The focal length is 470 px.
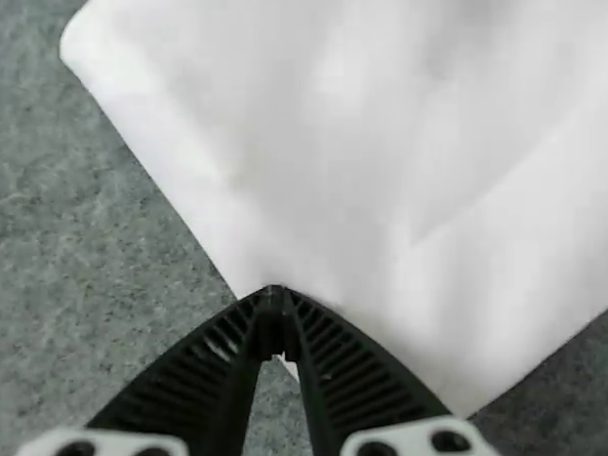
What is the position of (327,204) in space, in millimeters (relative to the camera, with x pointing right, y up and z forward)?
(7, 7, 133)

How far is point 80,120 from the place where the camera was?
0.14 meters

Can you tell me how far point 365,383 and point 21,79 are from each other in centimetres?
13.6

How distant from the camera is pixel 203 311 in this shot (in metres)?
0.14

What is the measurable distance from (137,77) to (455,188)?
98 millimetres

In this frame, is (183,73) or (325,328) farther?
(183,73)

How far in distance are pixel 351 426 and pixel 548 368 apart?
85 millimetres

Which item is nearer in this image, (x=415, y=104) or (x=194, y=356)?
(x=194, y=356)

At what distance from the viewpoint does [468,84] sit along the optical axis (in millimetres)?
136

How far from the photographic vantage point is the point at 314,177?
0.441ft

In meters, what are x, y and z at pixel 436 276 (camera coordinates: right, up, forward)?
(0.036, -0.013, 0.129)

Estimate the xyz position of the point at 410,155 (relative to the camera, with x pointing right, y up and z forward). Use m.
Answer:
(0.031, 0.021, 0.134)

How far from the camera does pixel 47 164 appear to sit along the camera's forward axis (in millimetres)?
143

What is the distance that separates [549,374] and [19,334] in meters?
0.16

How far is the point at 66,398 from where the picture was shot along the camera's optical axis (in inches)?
5.55

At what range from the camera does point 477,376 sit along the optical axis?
0.420ft

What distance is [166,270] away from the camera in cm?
14.1

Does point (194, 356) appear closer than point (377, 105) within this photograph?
Yes

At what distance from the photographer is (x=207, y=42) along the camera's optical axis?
13.8 centimetres

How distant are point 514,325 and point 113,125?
130 millimetres
